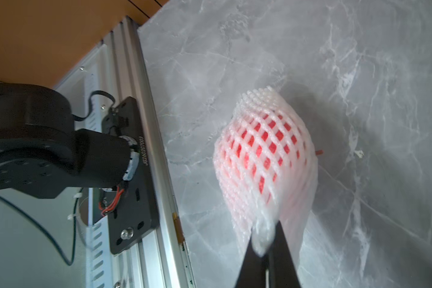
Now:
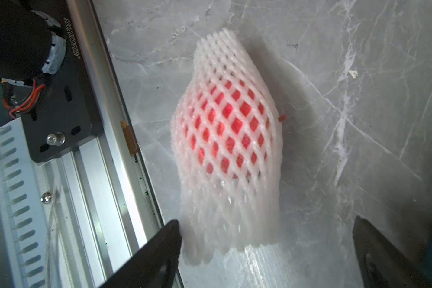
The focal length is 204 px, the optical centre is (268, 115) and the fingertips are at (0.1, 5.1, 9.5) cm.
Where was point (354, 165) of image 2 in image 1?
[378, 252]
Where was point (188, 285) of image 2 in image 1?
out of view
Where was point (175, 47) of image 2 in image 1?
[210, 148]
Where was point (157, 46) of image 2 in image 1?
[198, 148]
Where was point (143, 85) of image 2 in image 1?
[188, 181]
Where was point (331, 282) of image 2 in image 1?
out of view
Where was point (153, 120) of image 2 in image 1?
[194, 212]
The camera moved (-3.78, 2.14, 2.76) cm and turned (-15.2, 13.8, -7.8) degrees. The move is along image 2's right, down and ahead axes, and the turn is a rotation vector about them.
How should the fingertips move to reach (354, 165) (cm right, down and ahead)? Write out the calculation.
Same point in image 1: (378, 252)
Lens distortion: small
Without the rotation = (378, 252) rotated by (15.2, -13.8, 7.8) degrees = (300, 185)
Disparity in x = 300 - 354 = -54 px
Pixels from centre = 300 - 268 = 32 px
Depth = (focal length * move right - pixels from centre * move ahead) / disparity = (204 * (-3.78) - 32 * 2.76) / (-54) = (-771.12 - 88.32) / (-54) = -859.44 / (-54) = 15.9 cm
Right of the camera: about 6.8 cm
Down from the camera: about 3.7 cm
From the fingertips = (right, down, depth) - fingertips = (6.8, 3.7, 15.9) - (0.1, 5.1, 9.5) = (6.7, -1.4, 6.4) cm
If I closed now, would that point be between the fingertips? no
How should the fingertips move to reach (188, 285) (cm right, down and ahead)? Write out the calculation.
Same point in image 1: out of view, so can't triangulate
Depth: about 16.9 cm
Right of the camera: about -6.6 cm
Down from the camera: about 13.2 cm
From the fingertips = (right, down, depth) - fingertips = (-6.6, 13.2, 16.9) - (0.1, 5.1, 9.5) = (-6.7, 8.1, 7.4) cm
If I closed now, would that point be between the fingertips? no
